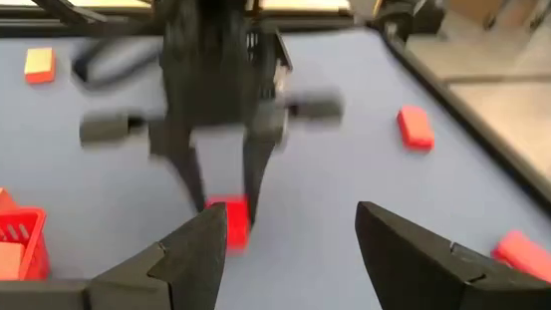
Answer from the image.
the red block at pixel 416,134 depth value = 37 centimeters
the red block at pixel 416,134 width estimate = 4 centimeters
